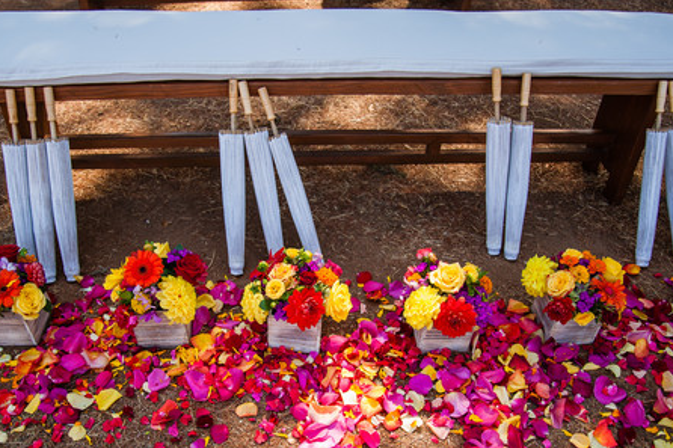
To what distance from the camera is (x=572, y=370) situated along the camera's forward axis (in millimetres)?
2210

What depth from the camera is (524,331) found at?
7.69 ft

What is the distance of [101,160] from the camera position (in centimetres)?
279

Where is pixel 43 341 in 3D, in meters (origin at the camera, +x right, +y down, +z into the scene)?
(-1.13, 0.45, 2.20)

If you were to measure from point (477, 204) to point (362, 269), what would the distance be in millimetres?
798

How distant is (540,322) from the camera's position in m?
2.37

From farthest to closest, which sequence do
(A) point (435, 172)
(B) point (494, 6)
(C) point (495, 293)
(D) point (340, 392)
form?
(B) point (494, 6)
(A) point (435, 172)
(C) point (495, 293)
(D) point (340, 392)

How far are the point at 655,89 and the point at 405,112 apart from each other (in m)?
1.55

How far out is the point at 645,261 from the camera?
2.73 meters

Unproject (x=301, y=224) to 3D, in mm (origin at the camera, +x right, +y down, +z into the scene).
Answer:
(-154, 1, 2520)

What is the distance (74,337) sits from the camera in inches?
85.5

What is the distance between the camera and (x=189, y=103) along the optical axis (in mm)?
3796

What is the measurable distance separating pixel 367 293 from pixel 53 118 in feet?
4.73

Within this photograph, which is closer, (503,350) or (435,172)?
(503,350)

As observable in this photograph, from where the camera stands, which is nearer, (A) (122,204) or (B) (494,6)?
(A) (122,204)

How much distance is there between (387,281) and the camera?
2.57 metres

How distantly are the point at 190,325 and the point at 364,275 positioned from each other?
0.76 m

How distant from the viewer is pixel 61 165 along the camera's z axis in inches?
90.7

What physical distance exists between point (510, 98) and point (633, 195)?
122cm

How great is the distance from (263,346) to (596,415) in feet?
4.00

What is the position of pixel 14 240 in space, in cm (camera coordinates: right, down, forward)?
(-151, 8, 269)

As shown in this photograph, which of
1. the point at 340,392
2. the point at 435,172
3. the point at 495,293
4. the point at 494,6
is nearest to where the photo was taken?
the point at 340,392
